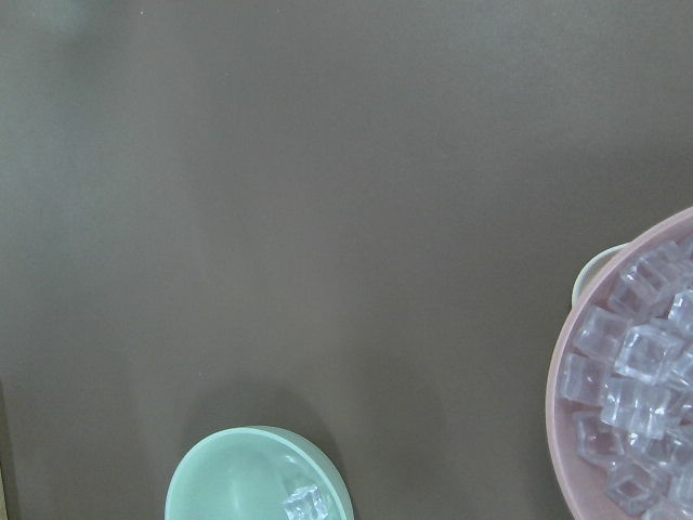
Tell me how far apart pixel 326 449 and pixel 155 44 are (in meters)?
0.355

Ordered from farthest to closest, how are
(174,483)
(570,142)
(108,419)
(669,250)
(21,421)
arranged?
(21,421)
(108,419)
(174,483)
(570,142)
(669,250)

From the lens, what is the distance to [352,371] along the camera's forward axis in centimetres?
35.9

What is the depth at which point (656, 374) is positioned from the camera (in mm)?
242

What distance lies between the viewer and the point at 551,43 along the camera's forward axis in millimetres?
322

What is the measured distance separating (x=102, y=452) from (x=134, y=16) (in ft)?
1.231

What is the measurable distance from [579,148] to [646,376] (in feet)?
0.477

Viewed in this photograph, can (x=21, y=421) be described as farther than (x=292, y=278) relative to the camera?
Yes

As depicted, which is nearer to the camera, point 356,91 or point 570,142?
point 570,142

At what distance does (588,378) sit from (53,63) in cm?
50.3

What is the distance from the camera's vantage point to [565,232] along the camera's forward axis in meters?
0.316

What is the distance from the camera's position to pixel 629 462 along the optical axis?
9.93 inches

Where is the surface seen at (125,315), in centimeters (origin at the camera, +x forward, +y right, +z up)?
(42.4, -18.9, -4.9)

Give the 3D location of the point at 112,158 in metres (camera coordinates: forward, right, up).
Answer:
(0.433, -0.204, 0.086)

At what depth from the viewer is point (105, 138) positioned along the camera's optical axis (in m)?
0.436

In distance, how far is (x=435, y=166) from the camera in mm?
344

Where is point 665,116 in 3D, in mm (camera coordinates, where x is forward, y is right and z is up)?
(300, 191, 85)

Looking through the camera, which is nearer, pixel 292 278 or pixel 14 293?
pixel 292 278

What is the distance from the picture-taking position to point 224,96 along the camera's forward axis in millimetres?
398

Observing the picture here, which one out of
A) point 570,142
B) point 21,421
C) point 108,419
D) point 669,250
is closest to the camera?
point 669,250

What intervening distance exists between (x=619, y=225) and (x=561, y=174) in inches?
1.84

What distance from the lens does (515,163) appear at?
0.327m

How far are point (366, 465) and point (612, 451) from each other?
0.165 m
